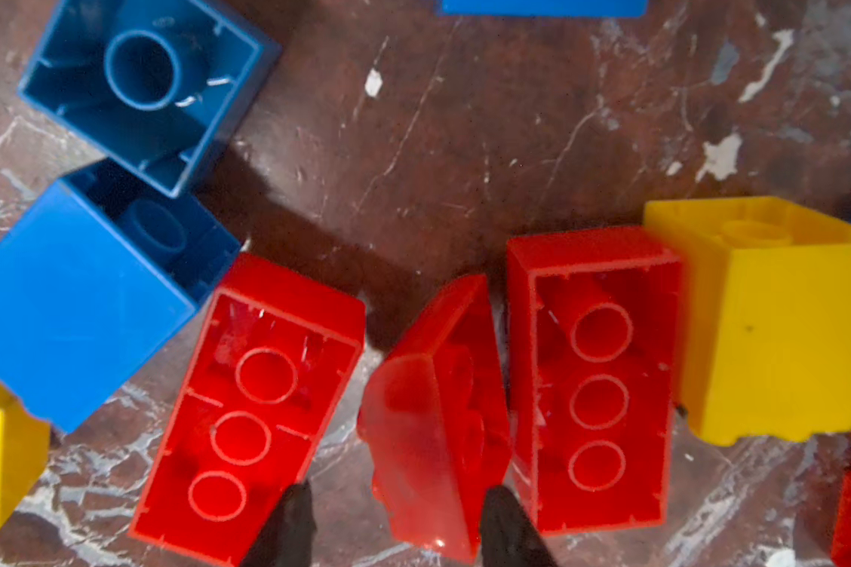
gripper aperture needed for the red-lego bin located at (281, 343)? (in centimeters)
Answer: around 3.1 centimeters
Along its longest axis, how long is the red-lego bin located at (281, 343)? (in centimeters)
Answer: around 6.6 centimeters
